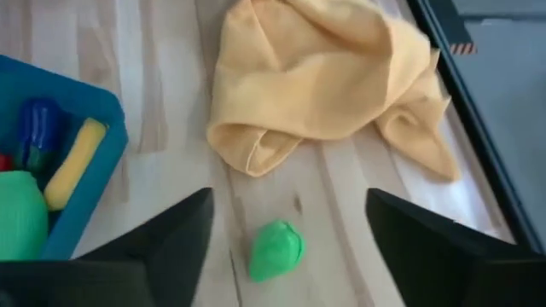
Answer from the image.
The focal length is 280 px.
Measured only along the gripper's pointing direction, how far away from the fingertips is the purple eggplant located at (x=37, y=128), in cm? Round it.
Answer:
14 cm
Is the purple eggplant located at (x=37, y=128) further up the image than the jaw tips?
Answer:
yes
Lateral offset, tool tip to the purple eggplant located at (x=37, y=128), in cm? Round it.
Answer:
left: 22 cm
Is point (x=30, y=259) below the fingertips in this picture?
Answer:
yes
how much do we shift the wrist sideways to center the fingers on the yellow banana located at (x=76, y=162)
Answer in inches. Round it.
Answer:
left: 7 in
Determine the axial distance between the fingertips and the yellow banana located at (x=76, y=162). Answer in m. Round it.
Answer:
0.13 m
